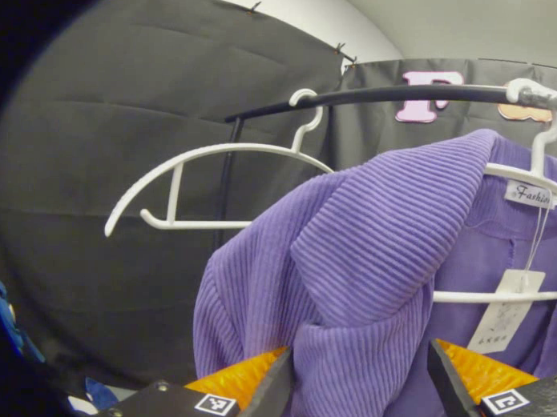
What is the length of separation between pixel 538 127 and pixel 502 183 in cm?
85.7

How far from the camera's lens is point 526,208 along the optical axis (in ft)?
0.400

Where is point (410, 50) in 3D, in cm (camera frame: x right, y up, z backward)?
(108.4, 173.9, -174.3)

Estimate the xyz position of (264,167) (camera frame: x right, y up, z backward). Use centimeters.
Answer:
(-6.4, 18.8, -104.3)

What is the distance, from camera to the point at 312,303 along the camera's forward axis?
12.7 centimetres

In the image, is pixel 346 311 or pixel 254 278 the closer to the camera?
pixel 346 311

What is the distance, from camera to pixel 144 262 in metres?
0.852

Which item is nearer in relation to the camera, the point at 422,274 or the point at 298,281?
the point at 422,274

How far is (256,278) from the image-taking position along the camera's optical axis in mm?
136

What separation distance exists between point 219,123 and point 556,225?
102.1 centimetres

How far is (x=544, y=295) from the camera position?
112 millimetres

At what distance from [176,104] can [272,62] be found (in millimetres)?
510

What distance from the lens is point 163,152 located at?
832mm

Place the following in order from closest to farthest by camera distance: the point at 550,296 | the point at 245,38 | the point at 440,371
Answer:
1. the point at 440,371
2. the point at 550,296
3. the point at 245,38

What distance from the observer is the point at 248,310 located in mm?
139

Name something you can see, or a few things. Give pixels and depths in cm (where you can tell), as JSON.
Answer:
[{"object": "white hanger", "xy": [537, 182]}, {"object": "black rail", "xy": [418, 95], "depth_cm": 19.4}]

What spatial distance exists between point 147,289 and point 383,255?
1002 mm

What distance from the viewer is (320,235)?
125 mm
